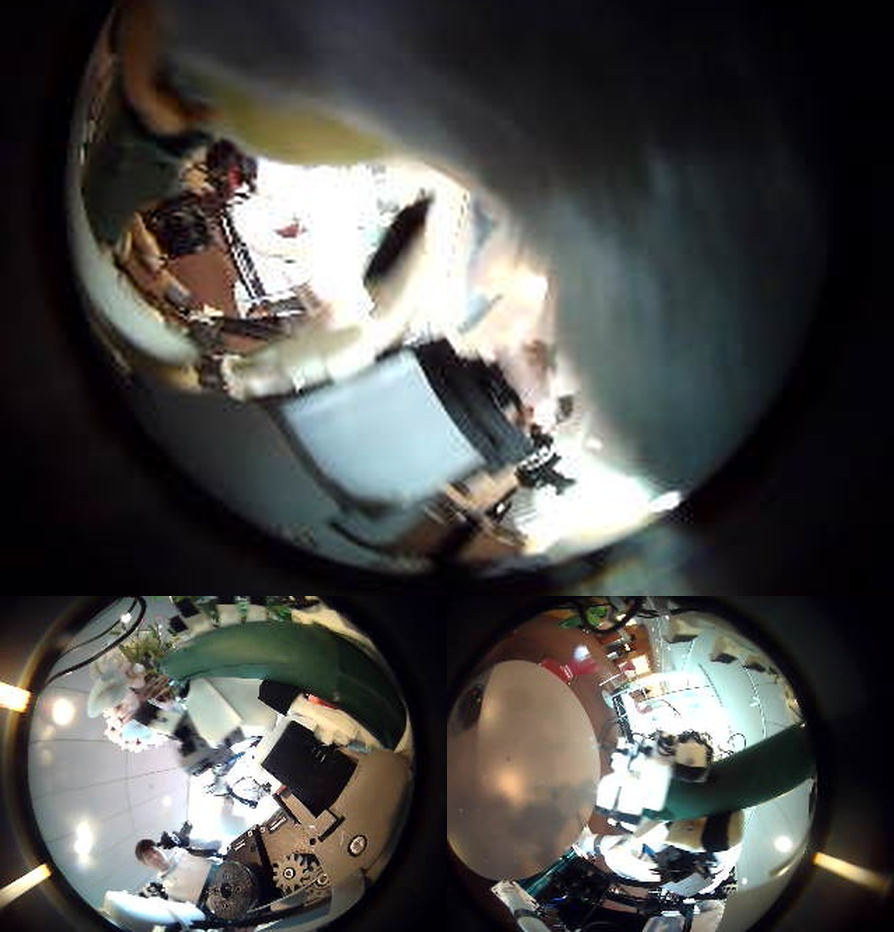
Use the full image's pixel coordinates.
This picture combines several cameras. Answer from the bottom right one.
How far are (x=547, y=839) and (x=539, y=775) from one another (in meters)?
0.220

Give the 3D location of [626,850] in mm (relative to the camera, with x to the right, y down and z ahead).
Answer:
(-9, 224, 309)

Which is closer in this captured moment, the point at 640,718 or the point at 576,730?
the point at 576,730

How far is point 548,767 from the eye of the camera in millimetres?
328

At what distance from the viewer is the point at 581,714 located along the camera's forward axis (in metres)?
0.515

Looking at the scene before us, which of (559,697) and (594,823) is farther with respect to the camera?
(594,823)

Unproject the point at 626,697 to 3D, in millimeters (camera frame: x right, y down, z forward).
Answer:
(-88, -2869, 2919)

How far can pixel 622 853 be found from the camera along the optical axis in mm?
300

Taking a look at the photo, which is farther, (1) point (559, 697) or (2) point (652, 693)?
(2) point (652, 693)

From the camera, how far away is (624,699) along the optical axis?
115.09 inches

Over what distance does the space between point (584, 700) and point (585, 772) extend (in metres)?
2.004

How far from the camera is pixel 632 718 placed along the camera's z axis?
2.915 metres

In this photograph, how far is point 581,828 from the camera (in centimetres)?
41.9

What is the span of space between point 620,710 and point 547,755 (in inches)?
126.50

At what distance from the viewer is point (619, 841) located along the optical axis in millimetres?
352

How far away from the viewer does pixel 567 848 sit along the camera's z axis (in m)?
0.331

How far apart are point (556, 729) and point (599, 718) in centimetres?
203.9
